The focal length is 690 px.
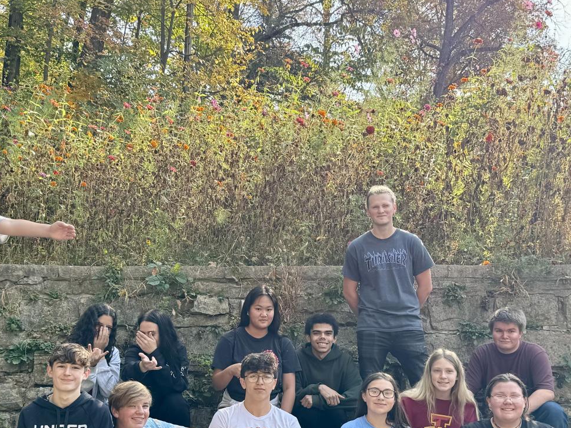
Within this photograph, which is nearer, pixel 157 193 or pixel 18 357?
pixel 18 357

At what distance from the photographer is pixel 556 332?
200 inches

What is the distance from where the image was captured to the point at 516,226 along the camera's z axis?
18.6ft

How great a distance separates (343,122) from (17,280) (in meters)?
3.15

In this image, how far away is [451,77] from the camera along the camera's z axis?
1350 cm

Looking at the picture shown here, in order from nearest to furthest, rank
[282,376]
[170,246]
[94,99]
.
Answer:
[282,376] → [170,246] → [94,99]

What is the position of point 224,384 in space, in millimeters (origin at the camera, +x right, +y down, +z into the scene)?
(-371, 1037, 4123)

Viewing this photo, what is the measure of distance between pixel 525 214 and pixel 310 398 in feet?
8.68

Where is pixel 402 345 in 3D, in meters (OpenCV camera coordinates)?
(0.75, 0.84, 4.39)

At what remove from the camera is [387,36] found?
1366 cm

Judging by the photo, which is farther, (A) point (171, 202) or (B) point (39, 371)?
(A) point (171, 202)

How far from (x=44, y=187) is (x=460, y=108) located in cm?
362

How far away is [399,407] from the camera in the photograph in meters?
3.53

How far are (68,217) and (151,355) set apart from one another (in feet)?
6.31

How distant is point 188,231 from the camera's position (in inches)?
221

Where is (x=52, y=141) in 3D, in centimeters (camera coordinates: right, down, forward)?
(-202, -61, 611)

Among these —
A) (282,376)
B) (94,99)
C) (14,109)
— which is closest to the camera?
(282,376)

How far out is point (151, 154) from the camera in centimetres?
598

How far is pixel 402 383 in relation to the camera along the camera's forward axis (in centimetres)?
464

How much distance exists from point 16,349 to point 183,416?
1507 millimetres

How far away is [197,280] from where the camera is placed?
5.11 m

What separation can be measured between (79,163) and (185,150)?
0.88 metres
